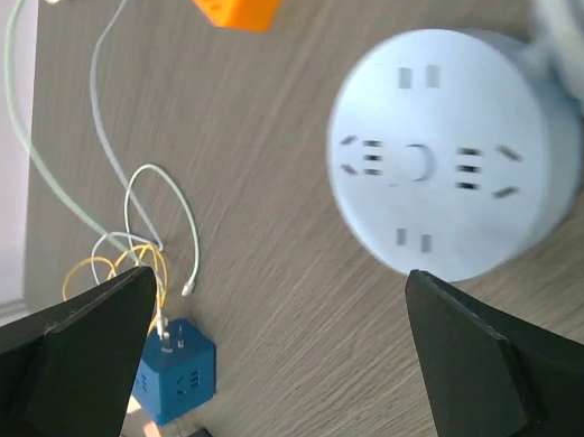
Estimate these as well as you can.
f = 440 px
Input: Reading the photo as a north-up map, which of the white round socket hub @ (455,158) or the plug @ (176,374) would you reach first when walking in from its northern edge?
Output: The white round socket hub.
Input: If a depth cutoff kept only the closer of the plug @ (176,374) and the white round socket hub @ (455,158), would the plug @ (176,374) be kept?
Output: No.
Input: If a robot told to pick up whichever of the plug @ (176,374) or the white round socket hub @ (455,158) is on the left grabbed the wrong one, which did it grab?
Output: The white round socket hub.
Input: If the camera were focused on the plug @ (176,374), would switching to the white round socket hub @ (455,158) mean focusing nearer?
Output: Yes.
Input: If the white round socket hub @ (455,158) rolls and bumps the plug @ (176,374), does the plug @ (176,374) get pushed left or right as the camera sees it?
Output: Left.
